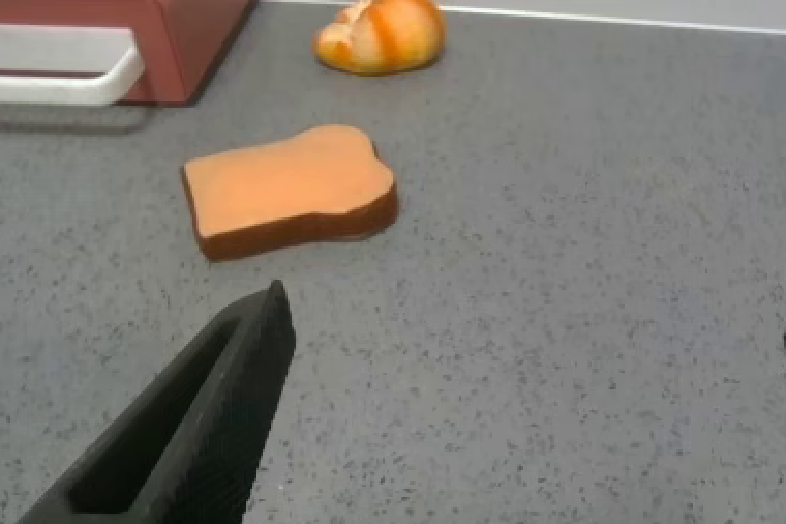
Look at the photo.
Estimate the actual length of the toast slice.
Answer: approximately 11.6 centimeters
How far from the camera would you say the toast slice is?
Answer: approximately 39.3 centimeters
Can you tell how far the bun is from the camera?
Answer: approximately 52.0 centimeters
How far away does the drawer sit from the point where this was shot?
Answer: approximately 43.5 centimeters
